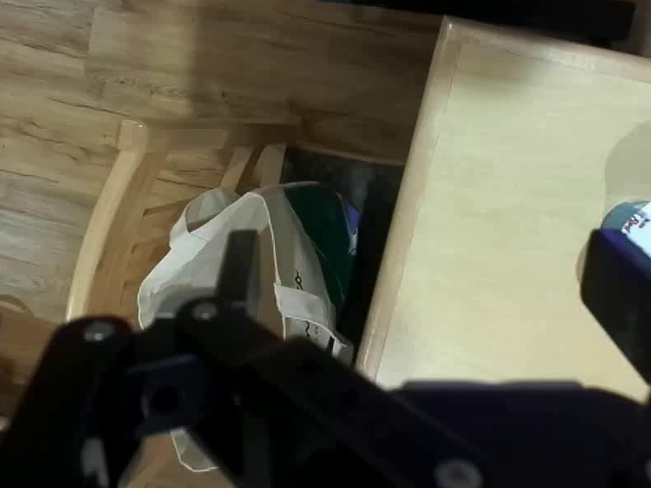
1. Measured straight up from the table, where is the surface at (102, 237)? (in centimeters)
Roughly 11.6 cm.
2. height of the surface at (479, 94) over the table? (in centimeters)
Roughly 0.0 cm.
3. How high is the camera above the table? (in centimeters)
Roughly 67.8 cm.
